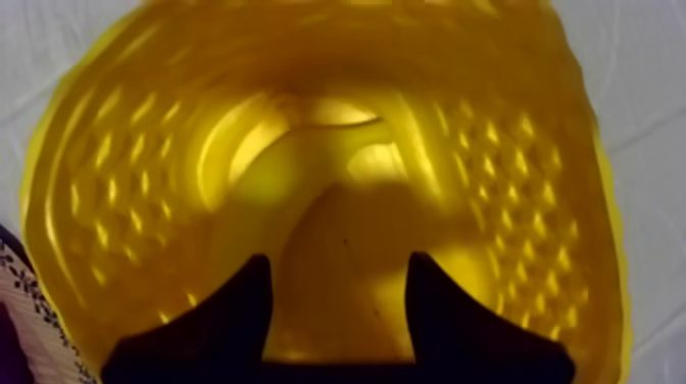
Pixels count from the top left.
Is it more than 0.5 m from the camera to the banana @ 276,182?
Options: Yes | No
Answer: No
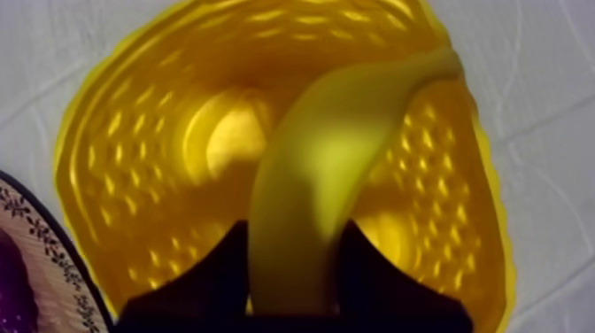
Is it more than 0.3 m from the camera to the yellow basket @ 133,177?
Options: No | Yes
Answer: No
